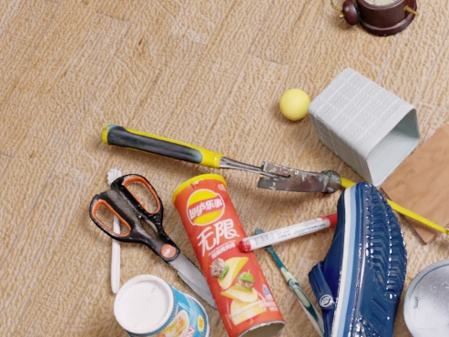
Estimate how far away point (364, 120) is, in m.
0.995
